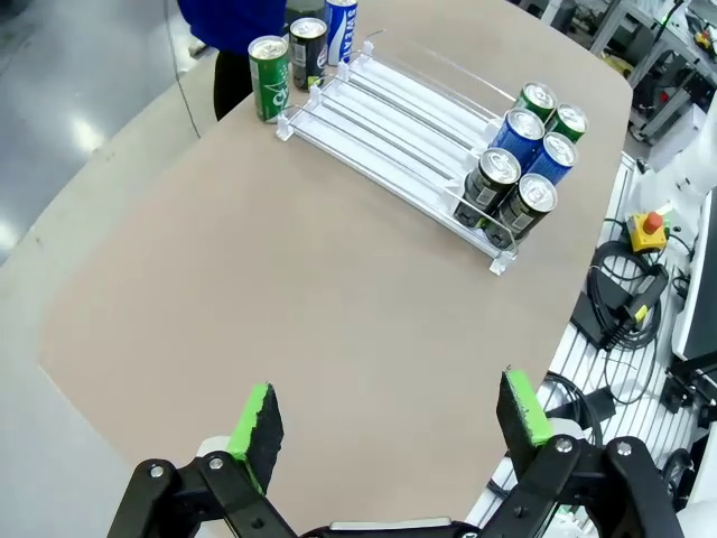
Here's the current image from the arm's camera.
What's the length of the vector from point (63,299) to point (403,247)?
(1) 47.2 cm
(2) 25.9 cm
(1)
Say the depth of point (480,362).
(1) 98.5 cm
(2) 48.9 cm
(2)
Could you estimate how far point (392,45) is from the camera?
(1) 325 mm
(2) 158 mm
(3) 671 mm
(3)
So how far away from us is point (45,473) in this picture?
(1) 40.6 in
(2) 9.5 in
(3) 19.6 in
(1)
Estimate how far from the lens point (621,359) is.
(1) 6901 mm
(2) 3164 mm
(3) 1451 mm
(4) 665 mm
(4)
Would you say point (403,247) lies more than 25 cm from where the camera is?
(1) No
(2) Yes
(2)
